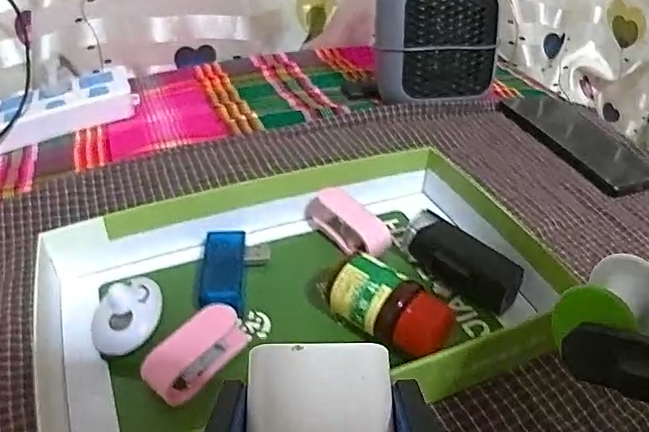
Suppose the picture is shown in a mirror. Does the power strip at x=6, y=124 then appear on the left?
no
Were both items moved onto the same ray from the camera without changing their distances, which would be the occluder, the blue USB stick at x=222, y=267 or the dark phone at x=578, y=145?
the blue USB stick
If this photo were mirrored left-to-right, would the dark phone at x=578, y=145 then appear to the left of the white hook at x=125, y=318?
yes
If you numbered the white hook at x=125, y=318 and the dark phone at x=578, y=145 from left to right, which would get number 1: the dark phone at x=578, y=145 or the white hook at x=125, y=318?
the white hook
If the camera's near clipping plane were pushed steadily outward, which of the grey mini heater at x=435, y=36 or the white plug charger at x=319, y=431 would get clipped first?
the white plug charger
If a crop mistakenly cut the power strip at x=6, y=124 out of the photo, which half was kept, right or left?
right
